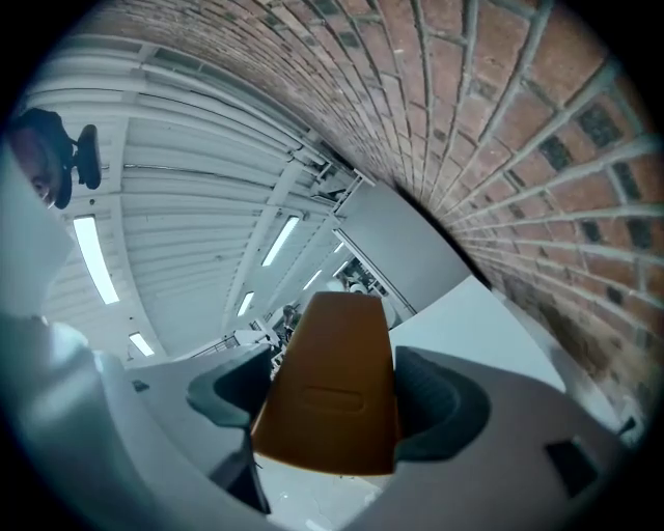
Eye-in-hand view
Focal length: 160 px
What depth does the camera see point [256, 210] at?
about 2.28 m
Tell me how far into the scene point [468, 296] sits, measured from the camera.
about 0.46 m
Along the viewing direction, how far away is point [323, 196]?
about 2.64 m
how much farther is point [241, 180] compared to point [210, 167]
about 0.42 m
Tell me whether point [421, 213] is closer to the camera than point [239, 175]. Yes or no?
yes
Please compute the straight-line distance between point [468, 296] and point [210, 167].
about 2.36 m
How far is point [239, 175] located from point [323, 196]?
about 1.43 m
